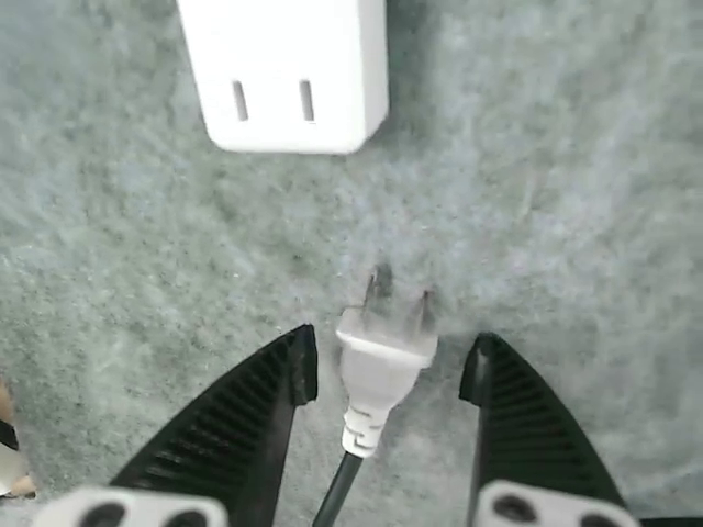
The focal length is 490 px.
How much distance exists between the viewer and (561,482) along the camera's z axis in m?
0.08

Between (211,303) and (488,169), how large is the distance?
8.4 cm

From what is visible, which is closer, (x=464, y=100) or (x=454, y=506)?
(x=464, y=100)

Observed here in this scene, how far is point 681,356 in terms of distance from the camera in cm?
11.1

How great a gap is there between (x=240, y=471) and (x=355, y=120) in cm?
6.2

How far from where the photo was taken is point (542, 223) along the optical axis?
10.3 centimetres

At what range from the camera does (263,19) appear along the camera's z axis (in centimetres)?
7.9

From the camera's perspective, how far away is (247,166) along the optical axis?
0.373 ft

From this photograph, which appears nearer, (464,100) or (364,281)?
(464,100)

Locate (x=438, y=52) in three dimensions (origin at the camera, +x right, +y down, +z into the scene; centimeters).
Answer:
(1.4, -3.9, 9.1)

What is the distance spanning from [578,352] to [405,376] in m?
0.04

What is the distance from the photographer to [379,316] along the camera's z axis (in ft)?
0.42

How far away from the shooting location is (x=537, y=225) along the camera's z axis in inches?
4.08

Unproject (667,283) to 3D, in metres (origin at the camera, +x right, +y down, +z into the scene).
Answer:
(0.063, 0.004, 0.103)

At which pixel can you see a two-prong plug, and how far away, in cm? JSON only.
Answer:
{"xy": [379, 357], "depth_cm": 12.5}

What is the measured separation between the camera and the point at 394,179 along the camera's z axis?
10.6 centimetres

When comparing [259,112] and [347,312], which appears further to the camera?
[347,312]

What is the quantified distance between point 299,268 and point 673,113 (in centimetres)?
8.5

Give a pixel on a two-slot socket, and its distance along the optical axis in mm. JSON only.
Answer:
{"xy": [289, 73], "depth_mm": 82}
